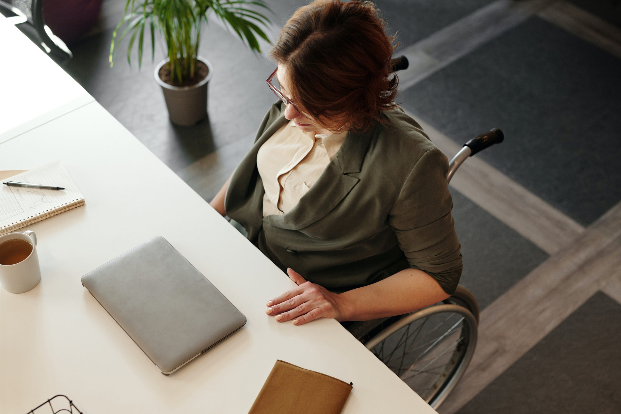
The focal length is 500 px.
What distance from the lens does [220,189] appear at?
2.29 metres

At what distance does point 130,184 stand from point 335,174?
49 cm

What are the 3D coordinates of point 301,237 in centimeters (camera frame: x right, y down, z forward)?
(-2, 8, 123)

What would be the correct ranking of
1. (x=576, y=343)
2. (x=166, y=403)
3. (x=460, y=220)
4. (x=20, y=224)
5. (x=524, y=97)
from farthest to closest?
(x=524, y=97)
(x=460, y=220)
(x=576, y=343)
(x=20, y=224)
(x=166, y=403)

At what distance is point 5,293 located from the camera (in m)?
1.00

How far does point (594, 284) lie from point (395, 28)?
1.90 metres

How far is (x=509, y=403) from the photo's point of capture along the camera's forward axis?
1.71 meters

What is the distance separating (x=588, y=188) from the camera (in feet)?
7.78

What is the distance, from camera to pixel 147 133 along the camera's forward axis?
99.4 inches

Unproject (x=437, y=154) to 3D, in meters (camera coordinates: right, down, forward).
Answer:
(0.25, -0.11, 1.01)

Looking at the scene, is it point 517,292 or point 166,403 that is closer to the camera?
point 166,403

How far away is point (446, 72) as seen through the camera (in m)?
2.91

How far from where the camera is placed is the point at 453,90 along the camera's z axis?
2805 millimetres

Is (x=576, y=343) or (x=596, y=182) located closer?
(x=576, y=343)

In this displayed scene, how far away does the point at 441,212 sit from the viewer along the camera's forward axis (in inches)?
40.8

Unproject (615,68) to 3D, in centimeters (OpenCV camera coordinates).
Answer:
(182, -83, 301)

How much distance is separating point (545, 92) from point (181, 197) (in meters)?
2.41

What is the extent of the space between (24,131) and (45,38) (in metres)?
0.78

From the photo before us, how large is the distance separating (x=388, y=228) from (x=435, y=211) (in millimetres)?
138

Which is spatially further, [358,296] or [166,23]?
[166,23]

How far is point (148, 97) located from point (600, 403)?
2450mm

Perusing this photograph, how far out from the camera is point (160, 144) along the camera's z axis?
249 cm

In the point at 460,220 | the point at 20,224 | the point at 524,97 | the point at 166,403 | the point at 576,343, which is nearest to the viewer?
the point at 166,403
